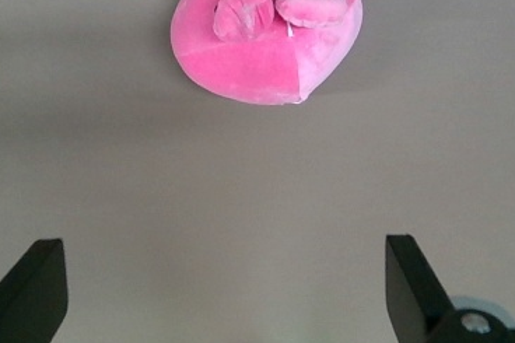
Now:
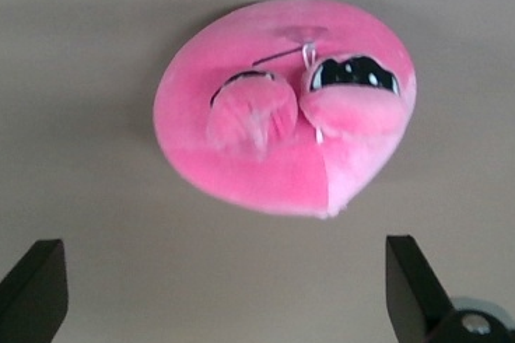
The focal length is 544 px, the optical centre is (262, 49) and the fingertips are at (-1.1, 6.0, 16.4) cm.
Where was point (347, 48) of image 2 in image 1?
out of view
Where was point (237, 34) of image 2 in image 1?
out of view
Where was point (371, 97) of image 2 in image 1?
out of view
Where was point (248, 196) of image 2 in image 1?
[242, 82]
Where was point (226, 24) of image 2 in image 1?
out of view
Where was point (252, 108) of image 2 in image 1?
[244, 3]
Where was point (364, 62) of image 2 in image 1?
out of view
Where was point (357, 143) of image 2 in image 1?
[316, 36]
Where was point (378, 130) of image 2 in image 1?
[326, 17]
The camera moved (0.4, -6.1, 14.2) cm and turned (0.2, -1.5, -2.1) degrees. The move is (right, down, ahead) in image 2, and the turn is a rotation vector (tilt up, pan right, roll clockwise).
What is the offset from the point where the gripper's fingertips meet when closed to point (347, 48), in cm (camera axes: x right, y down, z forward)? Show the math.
In image 1: out of view, so can't triangulate
Depth ~ 32.9 cm
Right of the camera = (x - centre x) * depth / focal length = (347 - 262) * 32.9 / 544 = 5.1 cm
Down from the camera = (y - centre y) * depth / focal length = (48 - 49) * 32.9 / 544 = -0.1 cm
Offset = (right, down, depth) - fingertips = (5.1, -0.1, 32.9) - (-1.1, 6.0, 16.4) = (6.2, -6.1, 16.5) cm
Would the fingertips close on that exact spot? no
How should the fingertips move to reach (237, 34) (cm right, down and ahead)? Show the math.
In image 1: out of view, so can't triangulate
Depth ~ 35.9 cm
Right of the camera = (x - centre x) * depth / focal length = (237 - 262) * 35.9 / 544 = -1.6 cm
Down from the camera = (y - centre y) * depth / focal length = (34 - 49) * 35.9 / 544 = -1.0 cm
Offset = (right, down, depth) - fingertips = (-1.6, -1.0, 35.9) - (-1.1, 6.0, 16.4) = (-0.5, -7.0, 19.5) cm
Would the fingertips close on that exact spot? no
